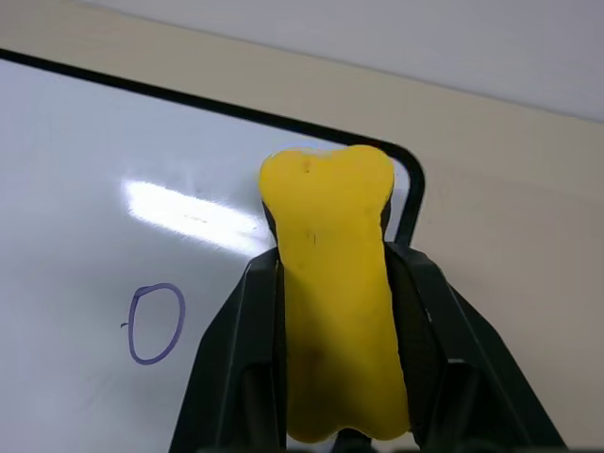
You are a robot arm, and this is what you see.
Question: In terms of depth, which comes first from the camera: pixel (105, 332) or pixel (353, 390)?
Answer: pixel (353, 390)

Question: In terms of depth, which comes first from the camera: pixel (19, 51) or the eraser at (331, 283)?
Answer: eraser at (331, 283)

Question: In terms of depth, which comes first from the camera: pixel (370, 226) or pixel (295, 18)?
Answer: pixel (370, 226)

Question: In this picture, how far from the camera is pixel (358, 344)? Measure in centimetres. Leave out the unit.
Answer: 8

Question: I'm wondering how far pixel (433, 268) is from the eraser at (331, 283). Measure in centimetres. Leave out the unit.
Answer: 2

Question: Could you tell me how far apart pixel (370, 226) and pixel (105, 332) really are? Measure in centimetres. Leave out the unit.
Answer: 10

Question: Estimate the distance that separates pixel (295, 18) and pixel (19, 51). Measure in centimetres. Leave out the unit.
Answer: 12

